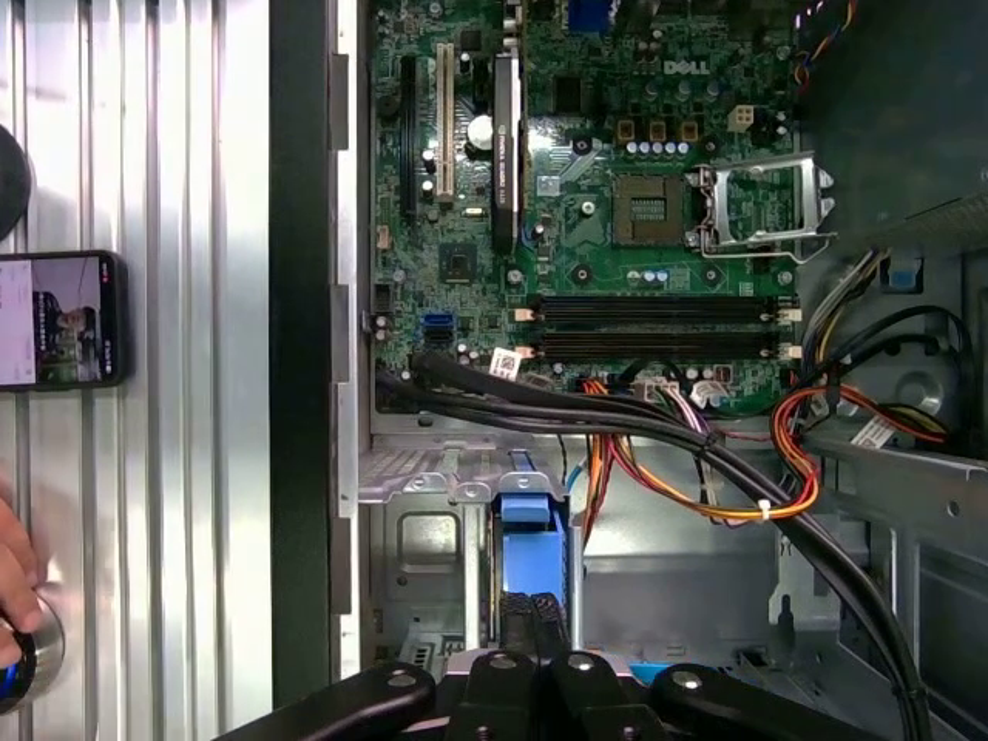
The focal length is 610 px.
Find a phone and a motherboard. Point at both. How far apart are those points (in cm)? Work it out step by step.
Phone: at (64, 300), depth ≈ 35.1 cm
Motherboard: at (550, 131), depth ≈ 35.3 cm
Difference across the image ≈ 29.9 cm
Depth difference = 35.3 - 35.1 = 0.2 cm
Straight-line distance = √(difference across the image² + depth difference²) = √(29.9² + 0.2²) = 29.9 cm
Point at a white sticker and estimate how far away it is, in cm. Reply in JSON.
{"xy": [505, 362], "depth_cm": 28.4}
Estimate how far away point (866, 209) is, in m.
0.300
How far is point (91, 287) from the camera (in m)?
0.351
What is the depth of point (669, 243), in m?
0.350
